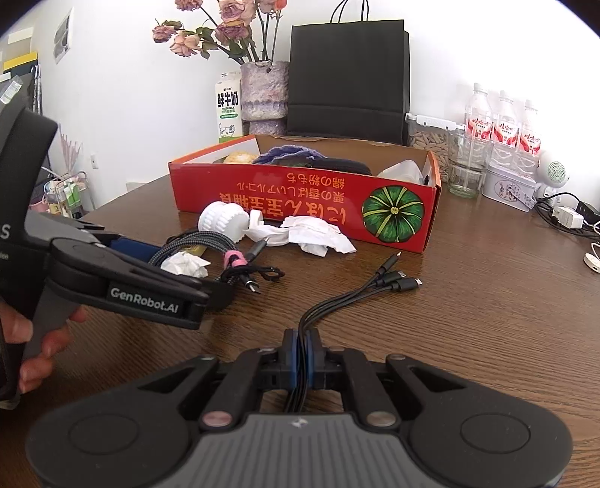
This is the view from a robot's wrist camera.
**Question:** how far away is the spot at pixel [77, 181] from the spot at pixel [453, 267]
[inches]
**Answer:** 74.6

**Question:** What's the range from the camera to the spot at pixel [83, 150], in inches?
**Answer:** 47.8

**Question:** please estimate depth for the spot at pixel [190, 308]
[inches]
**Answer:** 5.1

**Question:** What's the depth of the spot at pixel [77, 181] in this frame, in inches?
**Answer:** 48.7

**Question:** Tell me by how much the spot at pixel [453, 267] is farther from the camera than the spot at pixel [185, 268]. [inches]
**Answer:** 1.3

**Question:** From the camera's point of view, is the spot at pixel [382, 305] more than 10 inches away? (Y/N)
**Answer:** N.

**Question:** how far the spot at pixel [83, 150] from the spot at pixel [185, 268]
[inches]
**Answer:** 70.1

